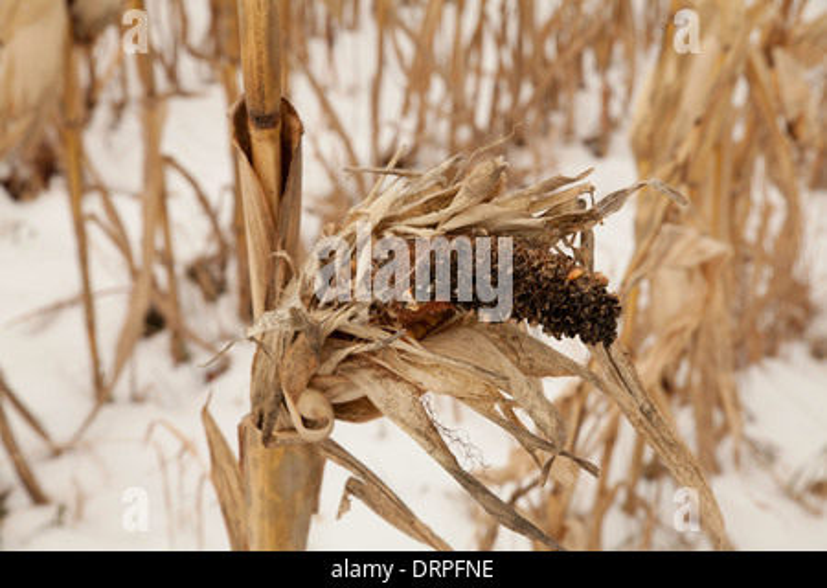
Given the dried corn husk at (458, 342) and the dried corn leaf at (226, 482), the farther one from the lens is the dried corn leaf.
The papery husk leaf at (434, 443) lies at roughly 49.2 centimetres from the camera.
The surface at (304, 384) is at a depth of 52.5 centimetres.
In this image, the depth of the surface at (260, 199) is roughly 51.1 centimetres.
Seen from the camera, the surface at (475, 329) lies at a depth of 50.9 centimetres.
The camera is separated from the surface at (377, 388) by 50.8 centimetres.
